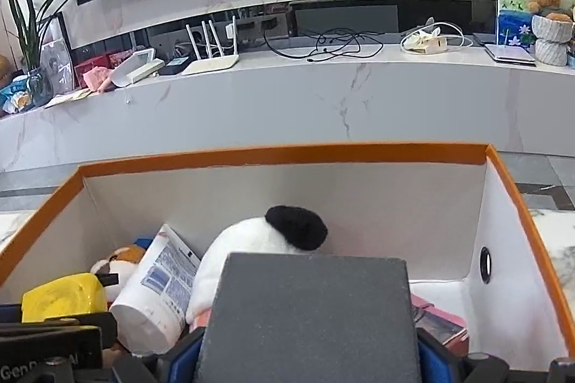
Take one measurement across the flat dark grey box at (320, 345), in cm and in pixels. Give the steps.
True size ≈ 6.3 cm
Endpoints: (202, 344), (418, 347)
Size in the image = sqrt((418 - 202)^2 + (347 - 344)^2) = 216 px
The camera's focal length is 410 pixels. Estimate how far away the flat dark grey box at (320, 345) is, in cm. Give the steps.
Distance = focal length * true size / size in the image = 410 * 6.3 / 216 = 12.0 cm
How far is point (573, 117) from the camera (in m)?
1.093
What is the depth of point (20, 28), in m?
1.256
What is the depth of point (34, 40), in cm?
134.4
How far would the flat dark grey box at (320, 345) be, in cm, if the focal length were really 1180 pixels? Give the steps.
Distance = focal length * true size / size in the image = 1180 * 6.3 / 216 = 34.4 cm
